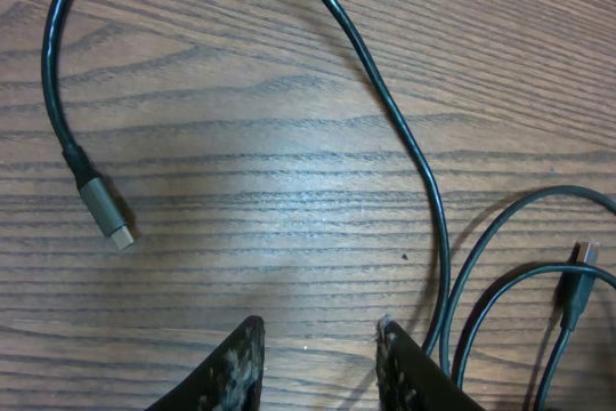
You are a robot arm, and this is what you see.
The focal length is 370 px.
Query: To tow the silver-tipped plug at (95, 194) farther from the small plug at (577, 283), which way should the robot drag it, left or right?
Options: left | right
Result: left
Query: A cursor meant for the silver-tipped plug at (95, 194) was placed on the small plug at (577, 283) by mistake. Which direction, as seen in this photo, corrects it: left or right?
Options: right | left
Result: left
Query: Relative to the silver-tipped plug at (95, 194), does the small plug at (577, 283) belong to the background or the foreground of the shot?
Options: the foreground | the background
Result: the background
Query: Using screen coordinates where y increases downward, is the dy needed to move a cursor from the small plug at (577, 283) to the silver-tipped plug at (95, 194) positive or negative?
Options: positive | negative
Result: negative
